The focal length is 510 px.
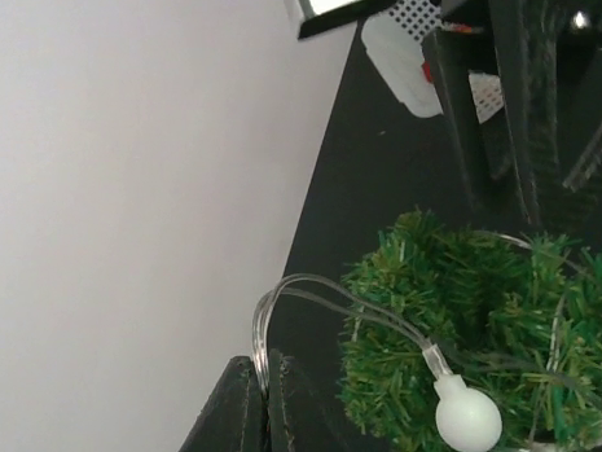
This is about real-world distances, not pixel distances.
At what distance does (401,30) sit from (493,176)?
0.623 m

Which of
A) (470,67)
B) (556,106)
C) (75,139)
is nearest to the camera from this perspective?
(556,106)

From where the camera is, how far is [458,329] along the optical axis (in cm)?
35.0

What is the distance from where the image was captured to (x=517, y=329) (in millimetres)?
300

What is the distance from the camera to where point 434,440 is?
1.057ft

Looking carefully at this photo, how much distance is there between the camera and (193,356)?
0.741 meters

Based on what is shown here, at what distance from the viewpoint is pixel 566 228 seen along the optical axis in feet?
0.552

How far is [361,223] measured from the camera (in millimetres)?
753

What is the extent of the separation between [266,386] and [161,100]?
2.262ft

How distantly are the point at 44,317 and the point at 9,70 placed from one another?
30.4 cm

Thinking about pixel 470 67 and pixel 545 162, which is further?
pixel 470 67

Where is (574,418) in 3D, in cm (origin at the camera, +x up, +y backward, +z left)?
(-10.4, -28.5, -14.6)

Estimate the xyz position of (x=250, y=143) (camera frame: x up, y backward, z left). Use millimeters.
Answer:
(133, -811, 82)

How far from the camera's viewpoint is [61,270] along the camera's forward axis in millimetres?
620

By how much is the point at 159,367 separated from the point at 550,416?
21.38 inches

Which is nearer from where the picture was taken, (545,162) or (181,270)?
(545,162)

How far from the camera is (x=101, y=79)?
0.654 meters
